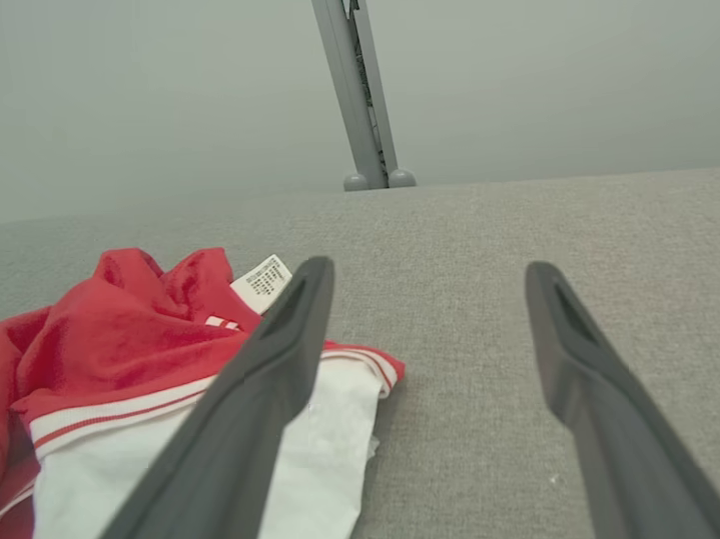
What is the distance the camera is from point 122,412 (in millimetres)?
223

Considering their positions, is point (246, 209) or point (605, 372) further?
point (246, 209)

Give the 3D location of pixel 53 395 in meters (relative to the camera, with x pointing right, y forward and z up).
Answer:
(-0.135, 0.239, -0.056)

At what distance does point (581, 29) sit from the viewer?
0.534 meters

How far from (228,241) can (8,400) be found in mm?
186

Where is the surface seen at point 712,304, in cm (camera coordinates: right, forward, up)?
(18.8, 23.8, -1.9)

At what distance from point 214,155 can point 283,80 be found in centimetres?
17.7

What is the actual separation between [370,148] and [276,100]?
0.144 metres

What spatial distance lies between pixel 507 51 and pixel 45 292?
0.533m

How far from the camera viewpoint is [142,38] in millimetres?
691

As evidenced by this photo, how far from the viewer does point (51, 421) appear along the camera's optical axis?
0.719 ft

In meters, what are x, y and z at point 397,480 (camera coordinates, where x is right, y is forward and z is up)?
(0.016, 0.209, -0.089)

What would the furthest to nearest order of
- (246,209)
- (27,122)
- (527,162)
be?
(27,122)
(527,162)
(246,209)

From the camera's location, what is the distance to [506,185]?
402 mm

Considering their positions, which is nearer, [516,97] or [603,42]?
[603,42]

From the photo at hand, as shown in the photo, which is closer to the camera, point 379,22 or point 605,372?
point 605,372

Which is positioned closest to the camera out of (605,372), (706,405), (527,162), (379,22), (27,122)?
(605,372)

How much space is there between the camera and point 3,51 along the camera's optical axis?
75.9 cm

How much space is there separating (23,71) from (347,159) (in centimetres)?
49.6

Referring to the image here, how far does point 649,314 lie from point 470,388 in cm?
10.6

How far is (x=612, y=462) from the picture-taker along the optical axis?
65mm

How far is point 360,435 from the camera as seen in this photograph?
199mm

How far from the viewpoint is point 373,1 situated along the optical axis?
58.6 centimetres
